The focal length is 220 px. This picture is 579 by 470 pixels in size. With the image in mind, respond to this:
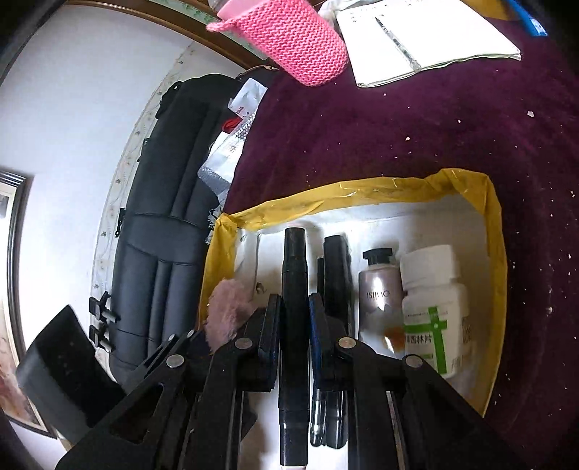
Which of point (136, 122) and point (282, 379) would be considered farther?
point (136, 122)

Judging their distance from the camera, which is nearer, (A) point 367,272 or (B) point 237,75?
(A) point 367,272

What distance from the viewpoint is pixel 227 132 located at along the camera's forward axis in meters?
0.922

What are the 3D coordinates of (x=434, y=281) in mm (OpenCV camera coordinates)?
(61, 15, 79)

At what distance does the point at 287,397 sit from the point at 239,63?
158.9 cm

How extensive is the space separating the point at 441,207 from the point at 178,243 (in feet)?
3.204

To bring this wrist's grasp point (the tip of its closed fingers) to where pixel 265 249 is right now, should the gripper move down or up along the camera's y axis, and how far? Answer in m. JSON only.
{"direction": "up", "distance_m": 0.033}

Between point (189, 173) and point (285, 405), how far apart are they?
3.397 ft

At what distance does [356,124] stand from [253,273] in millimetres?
150

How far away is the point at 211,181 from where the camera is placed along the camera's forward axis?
0.862 m

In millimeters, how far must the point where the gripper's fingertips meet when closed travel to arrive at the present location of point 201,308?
77

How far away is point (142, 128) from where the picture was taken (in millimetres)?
918

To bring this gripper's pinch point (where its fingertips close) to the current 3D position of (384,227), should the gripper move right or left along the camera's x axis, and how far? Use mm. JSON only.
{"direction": "right", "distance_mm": 52}

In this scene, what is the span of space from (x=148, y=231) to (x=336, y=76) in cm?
95.8

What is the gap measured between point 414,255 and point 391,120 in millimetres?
107

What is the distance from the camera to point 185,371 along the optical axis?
0.062m

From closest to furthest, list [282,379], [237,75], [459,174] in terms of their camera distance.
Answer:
[459,174]
[282,379]
[237,75]

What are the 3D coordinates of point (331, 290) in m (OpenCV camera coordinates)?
(0.024, 0.027, 0.126)

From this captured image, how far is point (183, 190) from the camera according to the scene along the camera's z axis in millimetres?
907

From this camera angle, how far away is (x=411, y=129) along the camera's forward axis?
0.123 m

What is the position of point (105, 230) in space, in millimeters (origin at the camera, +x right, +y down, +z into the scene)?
(-971, -77, 868)

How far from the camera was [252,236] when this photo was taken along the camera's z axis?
0.590 feet

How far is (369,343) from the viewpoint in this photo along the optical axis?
10.3 centimetres

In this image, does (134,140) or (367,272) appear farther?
(134,140)

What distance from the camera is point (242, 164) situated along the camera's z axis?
264 mm

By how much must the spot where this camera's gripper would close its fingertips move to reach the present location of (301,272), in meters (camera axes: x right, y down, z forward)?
(0.005, -0.021, -0.007)

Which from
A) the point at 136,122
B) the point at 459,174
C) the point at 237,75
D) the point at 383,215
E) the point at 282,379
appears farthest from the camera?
the point at 237,75
